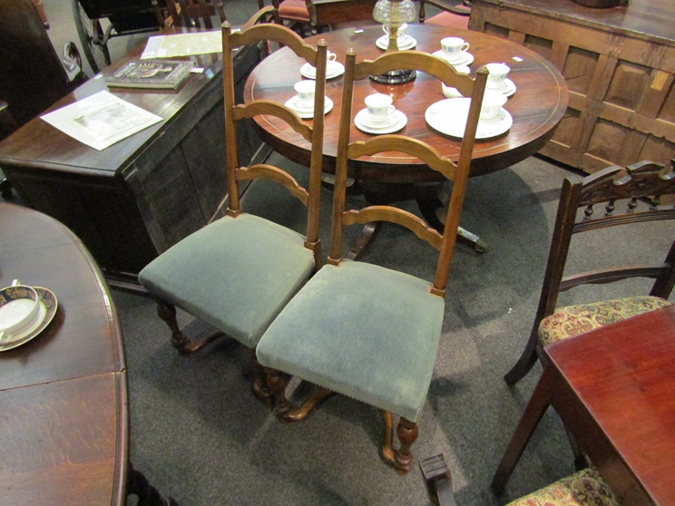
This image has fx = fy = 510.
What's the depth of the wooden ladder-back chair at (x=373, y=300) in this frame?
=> Maybe 135 centimeters.
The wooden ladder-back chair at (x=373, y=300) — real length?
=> Approximately 103 centimeters.
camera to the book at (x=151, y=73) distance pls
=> Depth: 205 centimeters.
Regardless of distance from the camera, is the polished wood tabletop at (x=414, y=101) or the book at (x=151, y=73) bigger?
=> Larger one: the polished wood tabletop.
